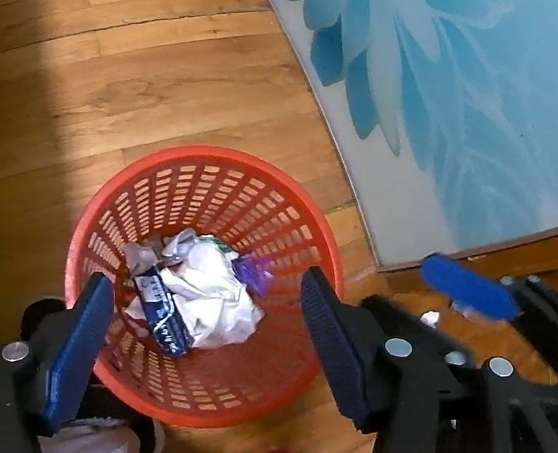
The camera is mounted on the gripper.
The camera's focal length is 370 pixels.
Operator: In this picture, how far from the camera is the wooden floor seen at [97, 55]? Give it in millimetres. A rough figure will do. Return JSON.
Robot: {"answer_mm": 591}
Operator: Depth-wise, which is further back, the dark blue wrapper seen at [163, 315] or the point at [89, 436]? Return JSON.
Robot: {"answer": "dark blue wrapper seen at [163, 315]"}
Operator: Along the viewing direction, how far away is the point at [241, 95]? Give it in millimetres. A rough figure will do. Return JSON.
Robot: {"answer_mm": 690}
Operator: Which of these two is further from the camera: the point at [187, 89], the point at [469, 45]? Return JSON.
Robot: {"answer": "point at [187, 89]"}
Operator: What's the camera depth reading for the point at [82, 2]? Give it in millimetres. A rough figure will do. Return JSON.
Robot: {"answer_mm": 598}
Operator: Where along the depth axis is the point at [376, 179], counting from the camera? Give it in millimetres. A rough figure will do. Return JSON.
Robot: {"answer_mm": 664}
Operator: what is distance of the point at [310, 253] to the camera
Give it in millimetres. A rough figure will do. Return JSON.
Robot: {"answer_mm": 406}
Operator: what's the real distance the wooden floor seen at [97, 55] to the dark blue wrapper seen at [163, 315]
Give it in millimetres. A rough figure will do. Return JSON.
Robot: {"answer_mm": 494}
